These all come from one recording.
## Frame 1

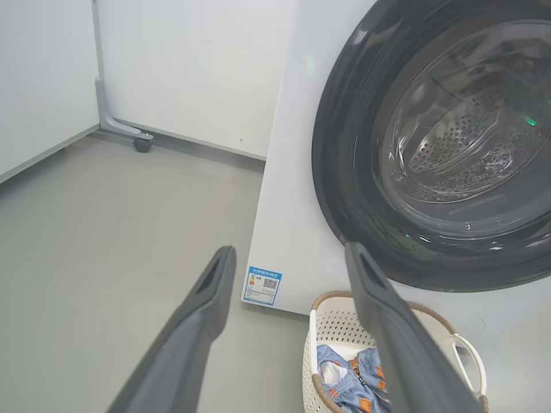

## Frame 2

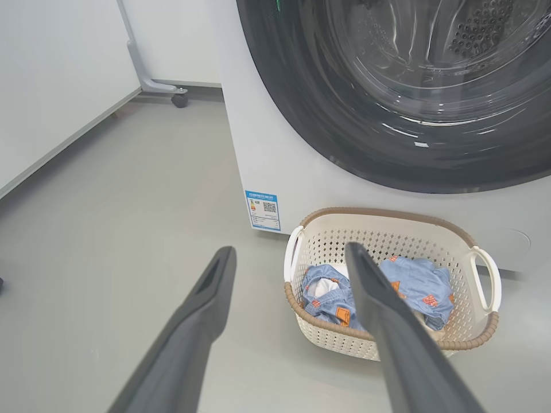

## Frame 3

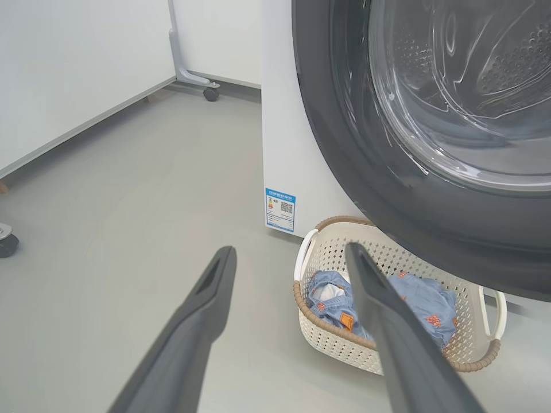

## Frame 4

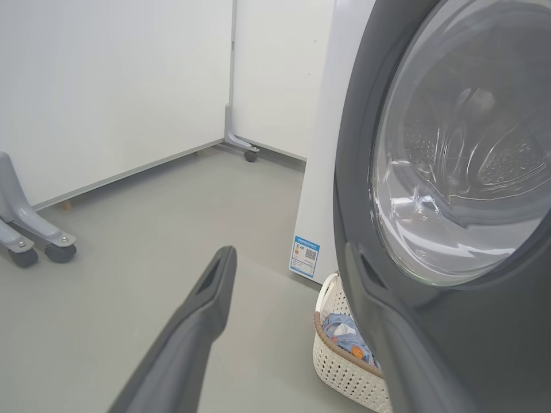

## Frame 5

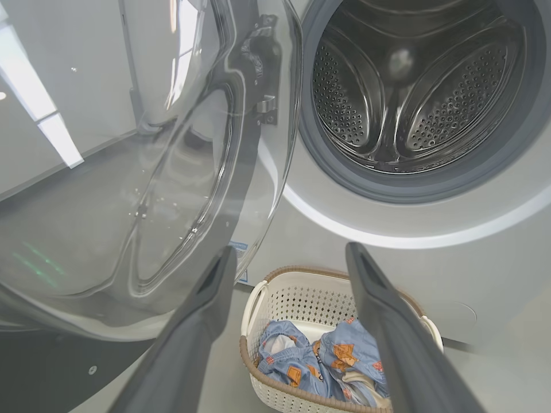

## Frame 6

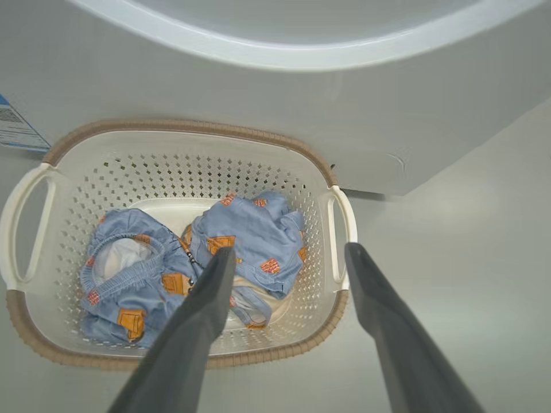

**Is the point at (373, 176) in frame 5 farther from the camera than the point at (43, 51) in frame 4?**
No

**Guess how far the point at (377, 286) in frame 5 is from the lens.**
8.5 cm

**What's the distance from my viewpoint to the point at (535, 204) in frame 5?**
36.2 cm

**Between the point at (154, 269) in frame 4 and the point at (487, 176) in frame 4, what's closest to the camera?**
The point at (487, 176) in frame 4

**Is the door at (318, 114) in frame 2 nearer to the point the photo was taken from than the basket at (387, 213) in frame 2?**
Yes

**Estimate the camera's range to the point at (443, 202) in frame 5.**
41.3 cm

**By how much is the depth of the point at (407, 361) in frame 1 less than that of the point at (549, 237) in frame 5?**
30.9 cm

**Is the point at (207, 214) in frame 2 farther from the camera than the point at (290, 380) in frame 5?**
Yes

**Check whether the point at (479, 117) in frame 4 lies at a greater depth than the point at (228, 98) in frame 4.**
No

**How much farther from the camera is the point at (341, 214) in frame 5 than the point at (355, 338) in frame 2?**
14.0 cm

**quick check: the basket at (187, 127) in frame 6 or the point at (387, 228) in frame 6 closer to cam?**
The basket at (187, 127) in frame 6

